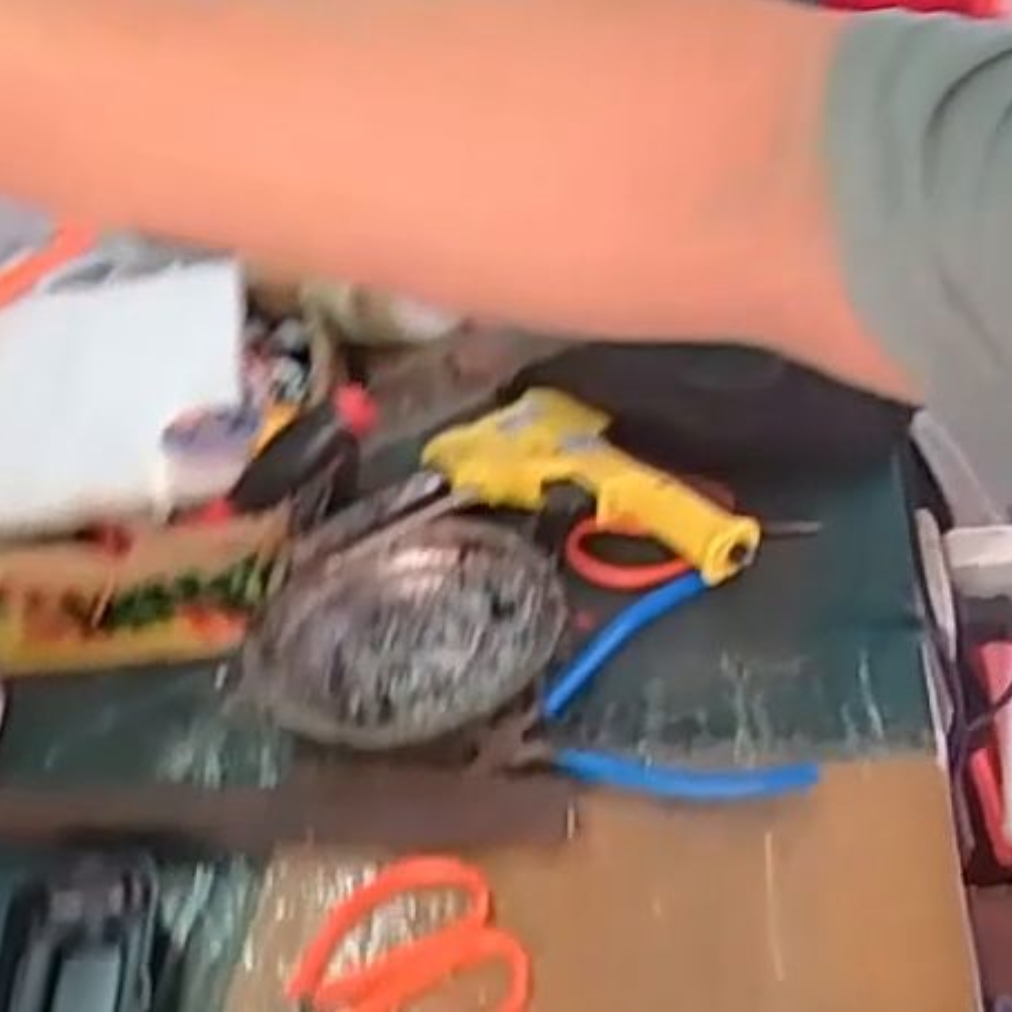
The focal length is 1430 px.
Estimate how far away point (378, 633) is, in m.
0.584
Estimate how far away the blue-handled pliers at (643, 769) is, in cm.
59.2
